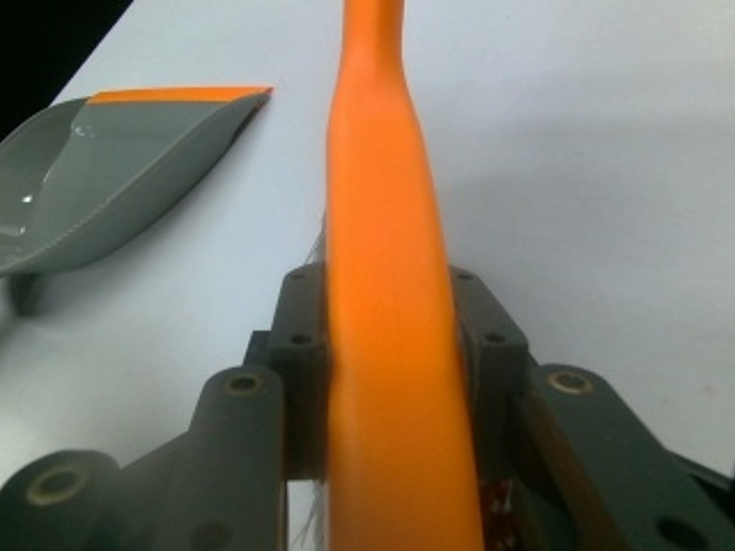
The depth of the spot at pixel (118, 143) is 29.0 cm.
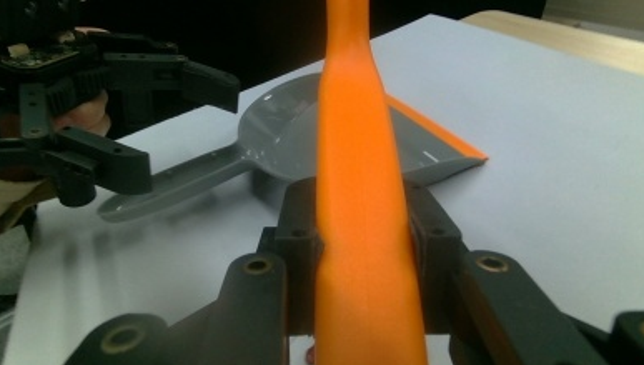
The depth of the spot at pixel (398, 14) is 83.5 cm.
